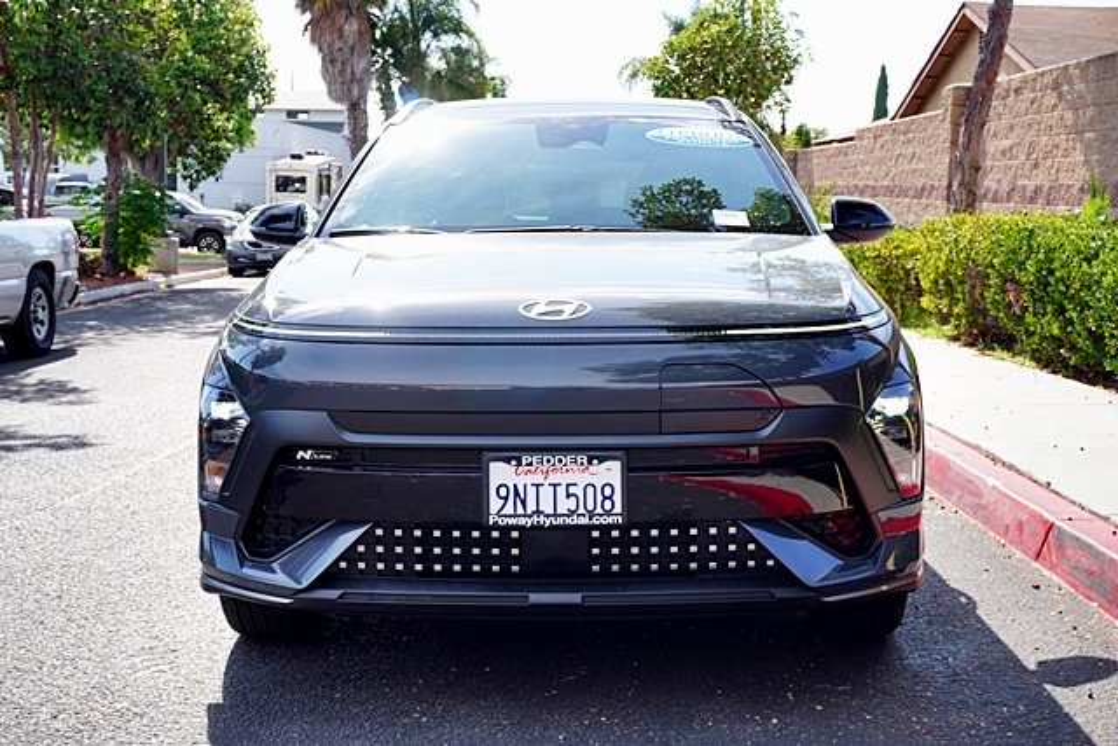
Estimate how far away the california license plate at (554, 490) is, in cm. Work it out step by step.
Opposite edges: (486, 490), (624, 490)
True size ≈ 29.9 cm
Size in the image = 624 - 486 = 138 px
Focal length ≈ 1430 px
Depth = focal length × true size / size in the image = 1430 × 29.9 / 138 = 309.8 cm
